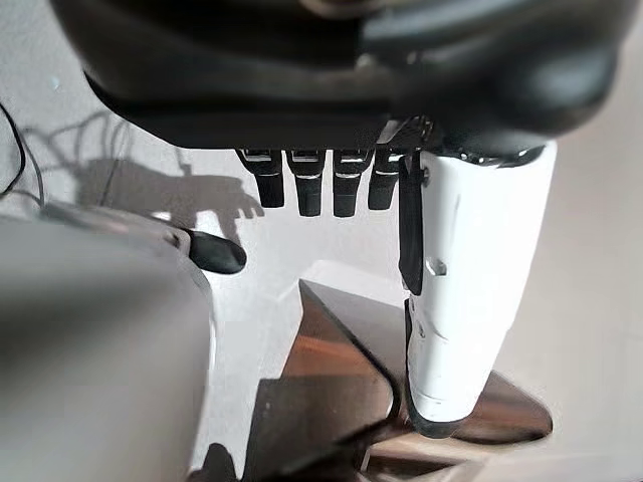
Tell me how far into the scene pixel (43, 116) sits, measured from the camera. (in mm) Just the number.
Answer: 508
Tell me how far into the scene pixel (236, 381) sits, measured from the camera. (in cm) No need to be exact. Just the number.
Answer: 63
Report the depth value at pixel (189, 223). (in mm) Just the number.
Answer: 589
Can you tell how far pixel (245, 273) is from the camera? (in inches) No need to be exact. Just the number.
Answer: 25
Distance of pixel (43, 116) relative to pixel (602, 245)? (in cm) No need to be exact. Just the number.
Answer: 149
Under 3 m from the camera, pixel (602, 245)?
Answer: Yes
